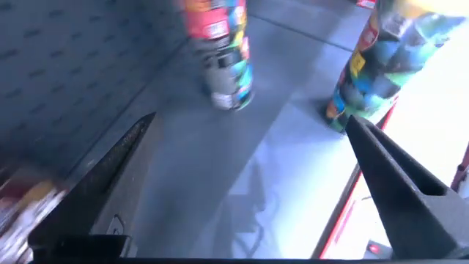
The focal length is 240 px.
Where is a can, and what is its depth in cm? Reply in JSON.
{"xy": [215, 17], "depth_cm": 21.0}
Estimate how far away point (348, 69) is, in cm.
25.0
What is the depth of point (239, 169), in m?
0.327
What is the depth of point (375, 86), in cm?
22.9
